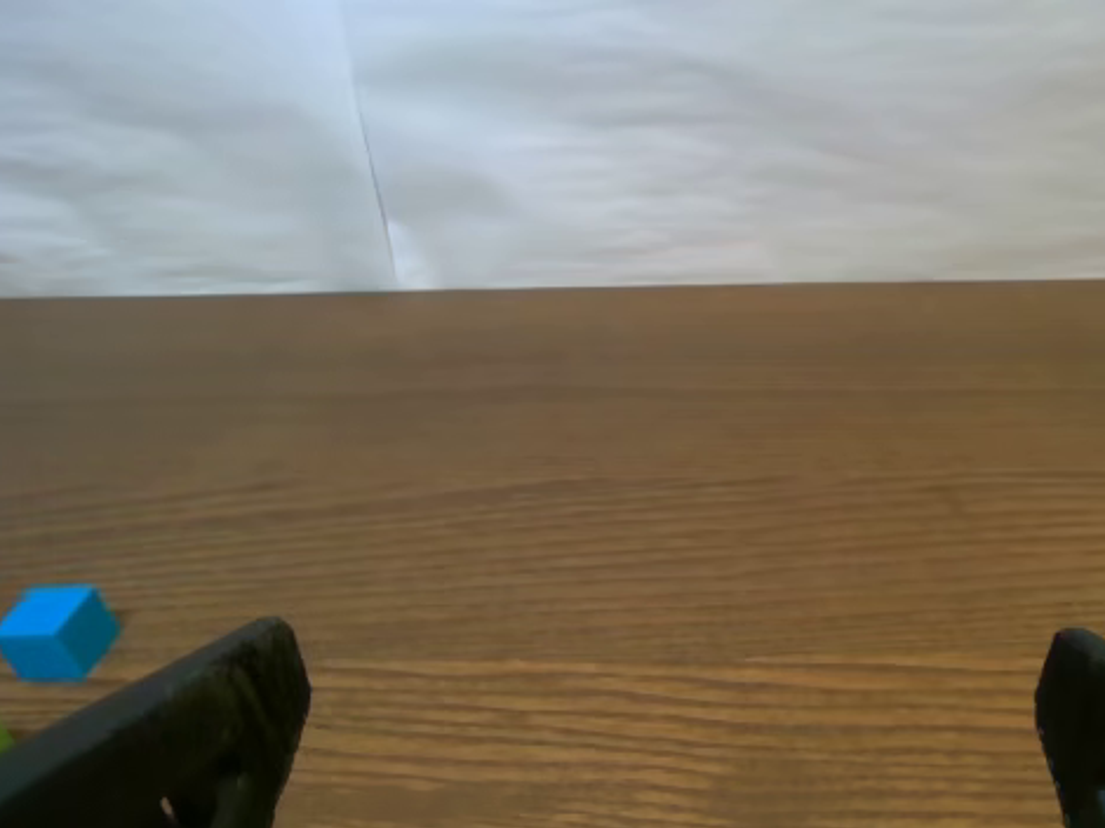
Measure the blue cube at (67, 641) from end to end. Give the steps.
True size ≈ 3.9 cm
Opposite edges: (21, 601), (93, 664)
Apparent size = √((93 - 21)² + (664 - 601)²) = 96 px
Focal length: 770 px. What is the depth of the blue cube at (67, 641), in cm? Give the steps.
Distance from the camera = focal length · true size / apparent size = 770 · 3.9 / 96 = 31.3 cm
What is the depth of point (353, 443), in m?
0.450
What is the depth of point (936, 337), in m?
0.537
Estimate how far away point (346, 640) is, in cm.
32.2
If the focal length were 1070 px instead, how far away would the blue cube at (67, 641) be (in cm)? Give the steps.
Distance from the camera = focal length · true size / apparent size = 1070 · 3.9 / 96 = 43.5 cm
